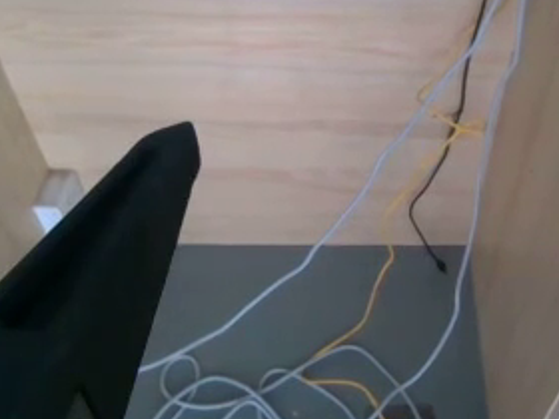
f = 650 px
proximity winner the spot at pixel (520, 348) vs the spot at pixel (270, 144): The spot at pixel (520, 348).
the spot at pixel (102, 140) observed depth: 1123 mm.
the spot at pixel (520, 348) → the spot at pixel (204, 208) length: 605 mm.
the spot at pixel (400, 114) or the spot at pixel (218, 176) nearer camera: The spot at pixel (400, 114).
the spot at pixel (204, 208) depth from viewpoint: 1228 mm.
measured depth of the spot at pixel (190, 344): 1177 mm.
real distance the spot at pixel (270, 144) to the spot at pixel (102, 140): 262 mm.
